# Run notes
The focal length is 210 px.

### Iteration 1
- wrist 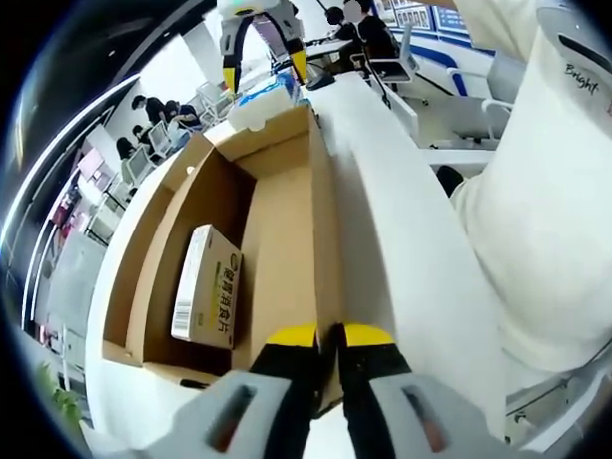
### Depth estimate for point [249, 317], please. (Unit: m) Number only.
0.198

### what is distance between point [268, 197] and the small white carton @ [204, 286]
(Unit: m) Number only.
0.158

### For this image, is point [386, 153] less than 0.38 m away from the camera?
Yes

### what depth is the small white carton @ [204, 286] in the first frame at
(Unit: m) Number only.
0.178


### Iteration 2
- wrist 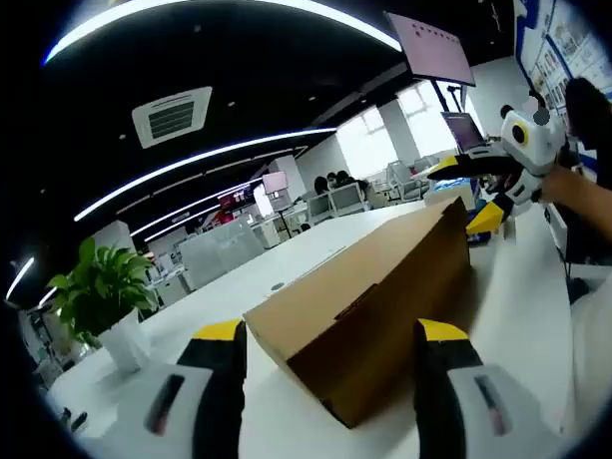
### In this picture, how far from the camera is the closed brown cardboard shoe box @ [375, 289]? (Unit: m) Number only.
0.140

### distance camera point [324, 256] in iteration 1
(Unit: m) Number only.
0.136

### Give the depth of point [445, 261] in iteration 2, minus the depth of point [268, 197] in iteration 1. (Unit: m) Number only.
-0.093

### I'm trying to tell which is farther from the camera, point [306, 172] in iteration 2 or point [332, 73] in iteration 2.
point [306, 172] in iteration 2

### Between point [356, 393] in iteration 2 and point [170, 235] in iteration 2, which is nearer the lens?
point [356, 393] in iteration 2

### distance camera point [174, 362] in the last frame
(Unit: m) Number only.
0.318

